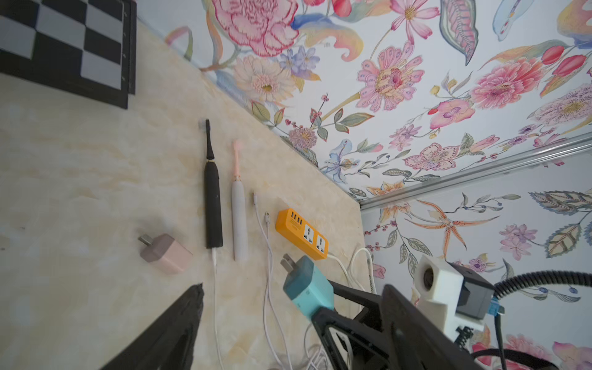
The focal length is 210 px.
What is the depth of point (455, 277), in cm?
15.8
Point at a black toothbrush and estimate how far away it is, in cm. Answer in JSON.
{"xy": [213, 198], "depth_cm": 33.5}
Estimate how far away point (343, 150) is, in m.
0.653
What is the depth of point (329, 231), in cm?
62.0
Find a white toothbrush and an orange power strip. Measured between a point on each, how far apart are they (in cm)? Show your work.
White toothbrush: at (239, 221), depth ≈ 36.3 cm
Orange power strip: at (301, 232), depth ≈ 46.4 cm
Gap across the image ≈ 11.9 cm
Depth gap = 46.4 - 36.3 = 10.1 cm
Total distance = √(gap across the image² + depth gap²) = √(11.9² + 10.1²) = 15.6 cm
